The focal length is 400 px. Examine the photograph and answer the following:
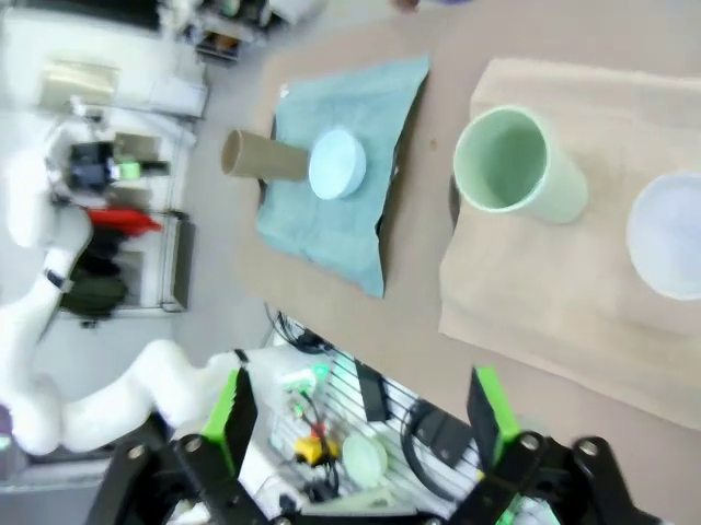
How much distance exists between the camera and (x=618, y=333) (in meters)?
0.341

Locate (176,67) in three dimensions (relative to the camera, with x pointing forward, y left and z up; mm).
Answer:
(3469, 1861, 2115)

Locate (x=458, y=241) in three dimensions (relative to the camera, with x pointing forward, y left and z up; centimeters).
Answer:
(48.0, -12.6, 3.6)

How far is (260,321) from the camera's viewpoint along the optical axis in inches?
105.87

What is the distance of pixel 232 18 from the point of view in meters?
2.408

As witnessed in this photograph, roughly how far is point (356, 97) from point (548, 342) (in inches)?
19.35

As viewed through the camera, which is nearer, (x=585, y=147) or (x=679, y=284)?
(x=679, y=284)

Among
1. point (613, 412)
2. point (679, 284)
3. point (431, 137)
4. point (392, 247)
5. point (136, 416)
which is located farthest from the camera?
point (136, 416)

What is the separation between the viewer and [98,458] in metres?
3.201

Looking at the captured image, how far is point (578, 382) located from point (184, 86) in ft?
14.085

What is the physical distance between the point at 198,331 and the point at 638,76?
3.857 m

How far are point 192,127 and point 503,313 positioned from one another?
416.2 centimetres

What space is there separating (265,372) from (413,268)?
1.655 ft

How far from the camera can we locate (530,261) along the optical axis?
42.5 cm

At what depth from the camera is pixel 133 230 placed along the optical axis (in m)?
3.604

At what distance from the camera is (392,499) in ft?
2.505

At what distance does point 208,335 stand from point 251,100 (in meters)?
2.086

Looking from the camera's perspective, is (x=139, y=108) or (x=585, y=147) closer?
(x=585, y=147)

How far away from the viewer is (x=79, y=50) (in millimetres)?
2787

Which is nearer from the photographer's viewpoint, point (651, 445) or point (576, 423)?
point (651, 445)

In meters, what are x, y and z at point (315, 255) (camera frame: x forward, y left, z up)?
(0.695, 0.070, 0.027)

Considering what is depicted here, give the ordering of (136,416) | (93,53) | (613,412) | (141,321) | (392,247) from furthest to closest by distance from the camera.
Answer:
1. (141,321)
2. (93,53)
3. (136,416)
4. (392,247)
5. (613,412)

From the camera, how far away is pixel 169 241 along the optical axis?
3963mm
